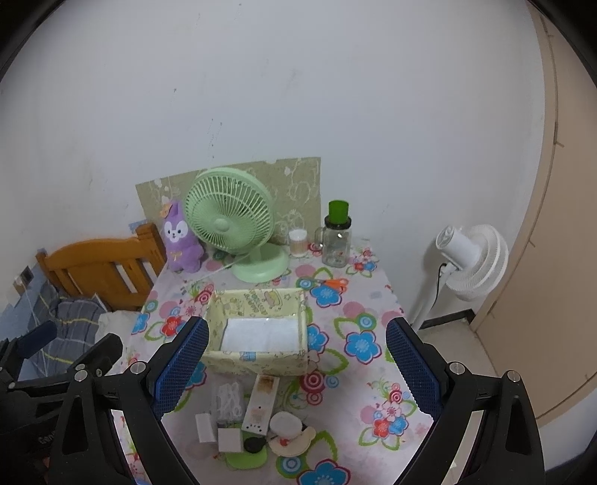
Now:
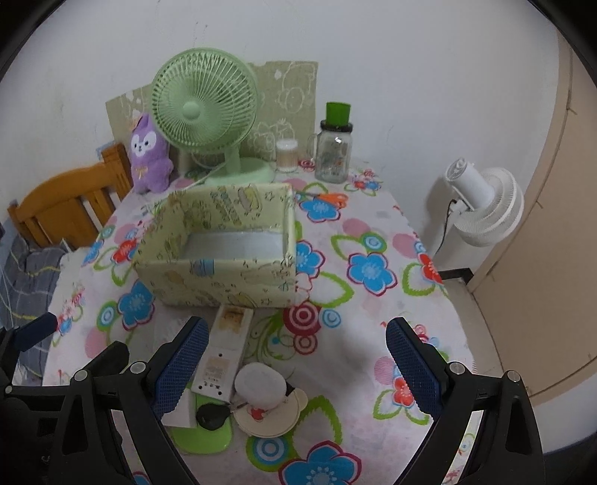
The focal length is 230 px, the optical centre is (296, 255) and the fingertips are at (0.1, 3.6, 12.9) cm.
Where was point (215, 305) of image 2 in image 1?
[253, 374]
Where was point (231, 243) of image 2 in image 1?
[260, 327]
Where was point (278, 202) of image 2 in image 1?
[294, 300]
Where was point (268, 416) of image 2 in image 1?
[290, 444]
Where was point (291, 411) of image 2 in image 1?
[304, 440]
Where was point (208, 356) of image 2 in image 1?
[251, 407]
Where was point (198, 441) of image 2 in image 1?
[244, 460]
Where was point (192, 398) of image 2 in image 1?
[242, 434]
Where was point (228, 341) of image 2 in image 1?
[264, 399]
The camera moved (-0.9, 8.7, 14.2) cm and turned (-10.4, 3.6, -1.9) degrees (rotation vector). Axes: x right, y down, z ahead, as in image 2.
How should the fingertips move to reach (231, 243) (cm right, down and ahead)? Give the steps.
In image 1: (260, 327)
Lens distortion: too large to triangulate
Depth by eye ≈ 36.5 cm
Right of the camera ≈ -10.7 cm
Down from the camera ≈ -2.0 cm
Offset = (right, down, depth) - fingertips = (-10.7, -2.0, 36.5) - (0.1, 3.6, 12.9) = (-10.8, -5.6, 23.6) cm
If I closed now, would that point be between the fingertips? no
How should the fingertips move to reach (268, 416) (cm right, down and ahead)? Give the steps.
In image 1: (290, 444)
Lens distortion: too large to triangulate
Depth by eye ≈ 19.8 cm
Right of the camera ≈ -3.0 cm
Down from the camera ≈ 17.0 cm
Offset = (right, down, depth) - fingertips = (-3.0, 17.0, 19.8) - (0.1, 3.6, 12.9) = (-3.1, 13.4, 6.9) cm
If I closed now, would that point be between the fingertips? no
